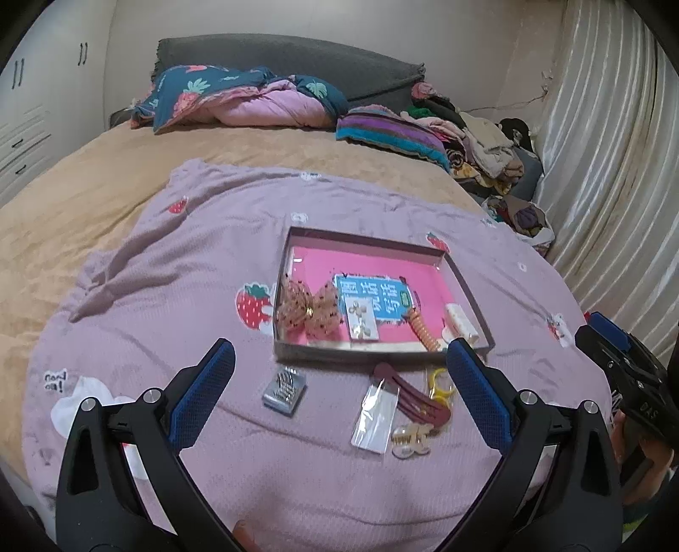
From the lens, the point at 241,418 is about 0.215 m away.
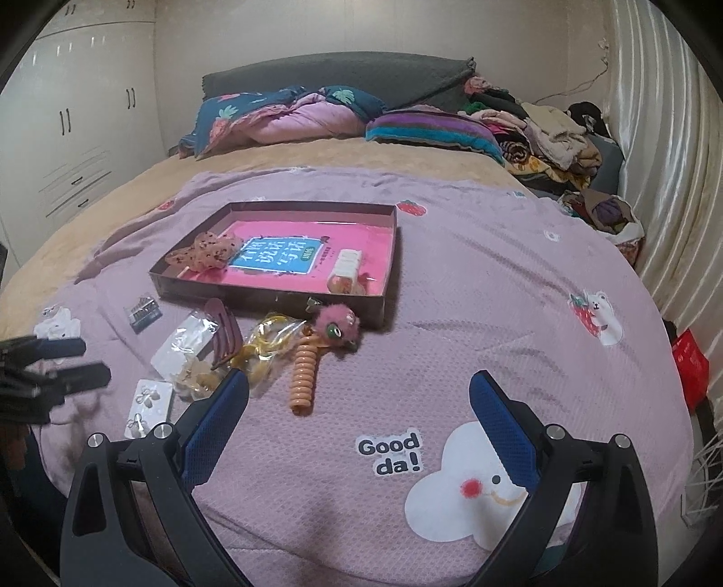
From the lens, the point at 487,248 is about 0.372 m away.
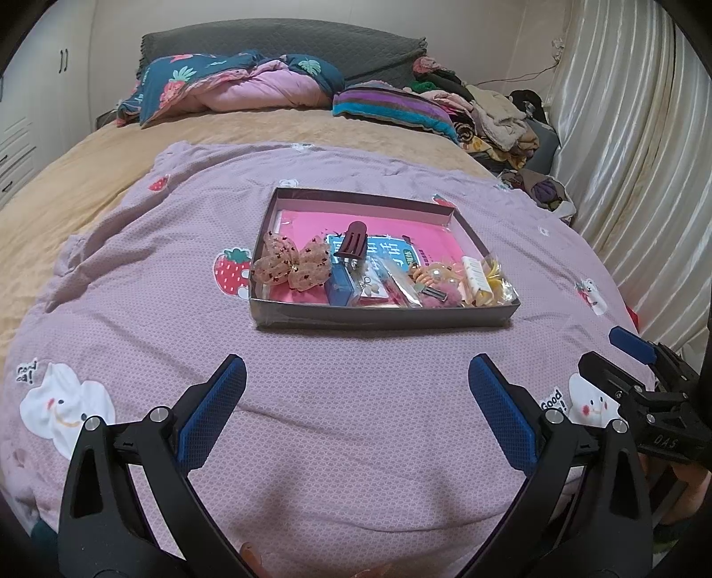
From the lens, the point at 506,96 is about 1.574 m away.
